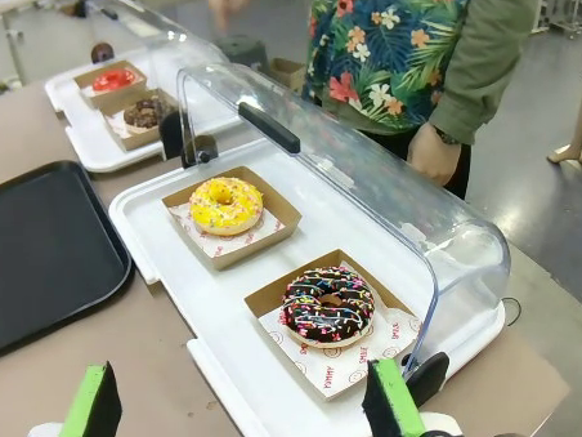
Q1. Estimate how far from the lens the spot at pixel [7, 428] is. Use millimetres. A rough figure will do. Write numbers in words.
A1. three hundred eighty-three millimetres

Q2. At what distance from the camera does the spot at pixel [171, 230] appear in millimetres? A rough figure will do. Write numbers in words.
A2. six hundred millimetres

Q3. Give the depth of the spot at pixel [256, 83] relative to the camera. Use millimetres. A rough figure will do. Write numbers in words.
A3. five hundred twenty-two millimetres

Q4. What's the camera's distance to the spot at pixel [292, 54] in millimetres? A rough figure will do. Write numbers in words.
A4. two thousand eight hundred eighty-eight millimetres

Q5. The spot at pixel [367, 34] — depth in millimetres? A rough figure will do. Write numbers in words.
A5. seven hundred twenty millimetres

